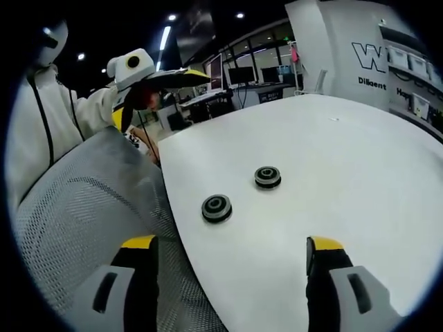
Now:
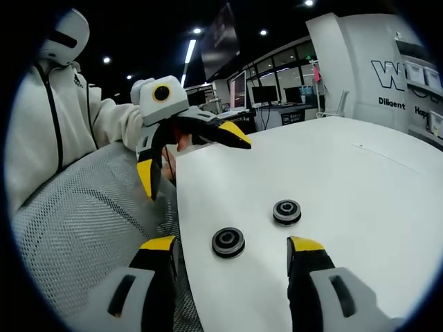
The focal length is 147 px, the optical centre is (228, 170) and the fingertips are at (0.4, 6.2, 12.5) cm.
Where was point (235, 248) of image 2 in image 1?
[223, 212]
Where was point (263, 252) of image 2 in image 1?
[249, 215]
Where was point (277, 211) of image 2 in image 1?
[258, 176]
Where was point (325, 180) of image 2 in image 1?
[303, 150]
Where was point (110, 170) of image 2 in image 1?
[100, 157]
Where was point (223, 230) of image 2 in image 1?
[211, 197]
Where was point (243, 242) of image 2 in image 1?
[230, 206]
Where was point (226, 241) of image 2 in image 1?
[214, 206]
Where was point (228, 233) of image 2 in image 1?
[215, 199]
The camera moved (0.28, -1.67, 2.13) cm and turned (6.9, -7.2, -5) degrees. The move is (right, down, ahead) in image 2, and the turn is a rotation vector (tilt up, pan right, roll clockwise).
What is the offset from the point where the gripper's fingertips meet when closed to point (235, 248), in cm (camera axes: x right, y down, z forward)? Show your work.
Match in image 1: (223, 212)
Lens distortion: too large to triangulate
Depth ≈ 15.9 cm
Right of the camera ≈ 0.9 cm
Down from the camera ≈ 9.4 cm
From the fingertips = (right, down, depth) - fingertips = (0.9, 9.4, 15.9) - (0.4, 6.2, 12.5) = (0.5, 3.2, 3.4) cm
Between the fingers? no
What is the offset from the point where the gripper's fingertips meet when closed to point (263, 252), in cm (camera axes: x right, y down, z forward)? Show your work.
Match in image 1: (249, 215)
Lens distortion: too large to triangulate
Depth ≈ 16.0 cm
Right of the camera ≈ 4.4 cm
Down from the camera ≈ 10.4 cm
From the fingertips = (right, down, depth) - fingertips = (4.4, 10.4, 16.0) - (0.4, 6.2, 12.5) = (4.0, 4.2, 3.5) cm
Between the fingers? no
